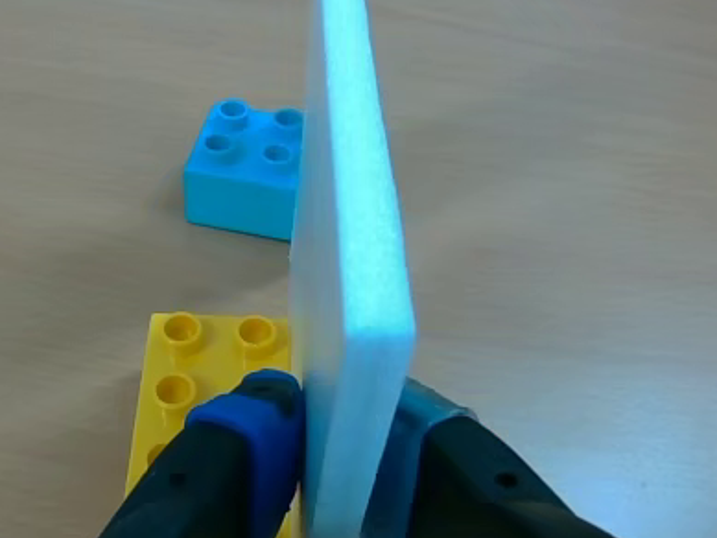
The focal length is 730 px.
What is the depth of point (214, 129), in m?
0.194
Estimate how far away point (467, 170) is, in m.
0.222
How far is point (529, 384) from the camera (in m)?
0.178
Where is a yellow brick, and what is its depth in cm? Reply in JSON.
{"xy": [177, 363], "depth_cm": 15.2}
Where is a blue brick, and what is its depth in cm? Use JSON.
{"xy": [244, 164], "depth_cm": 18.8}
